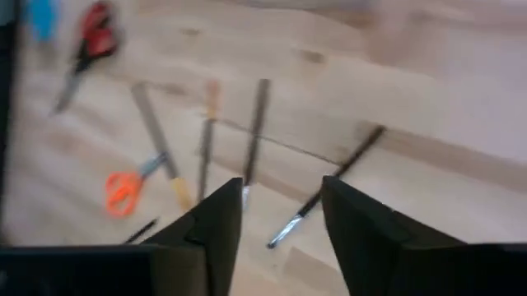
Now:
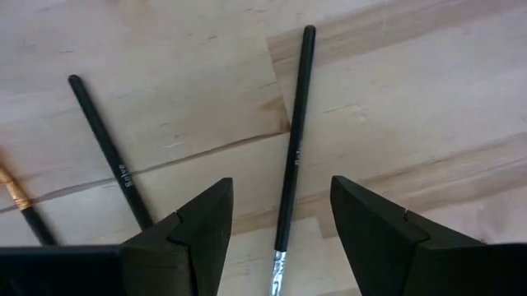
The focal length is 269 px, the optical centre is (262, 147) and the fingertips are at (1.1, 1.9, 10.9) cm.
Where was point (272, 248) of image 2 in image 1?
[295, 213]
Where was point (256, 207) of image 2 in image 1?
[300, 187]
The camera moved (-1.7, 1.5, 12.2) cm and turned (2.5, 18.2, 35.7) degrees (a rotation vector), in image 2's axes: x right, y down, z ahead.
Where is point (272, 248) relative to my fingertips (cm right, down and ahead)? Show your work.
Match in image 1: (295, 213)
Lens distortion: small
With the camera's turn undone = (295, 213) rotated by (-2.5, -18.2, -35.7) degrees = (250, 218)
Parallax in y = 218 − 248 = -30 px
Pixels from centre = 218 − 147 = 71 px
Depth = (focal length × move down − pixels from centre × move ahead) / parallax = (269 × 1.5 − 71 × 12.2) / (-30) = (403.5 − 866.2) / (-30) = -462.7 / (-30) = 15.4 cm
Right of the camera = (x − centre x) × depth / focal length = (272 − 262) × 15.4 / 269 = 0.6 cm
Down from the camera = (y − centre y) × depth / focal length = (248 − 147) × 15.4 / 269 = 5.8 cm
From the fingertips = (right, down, depth) − fingertips = (0.6, 5.8, 15.4) − (1.1, 1.9, 10.9) = (-0.5, 3.9, 4.5) cm
Between the fingers? no
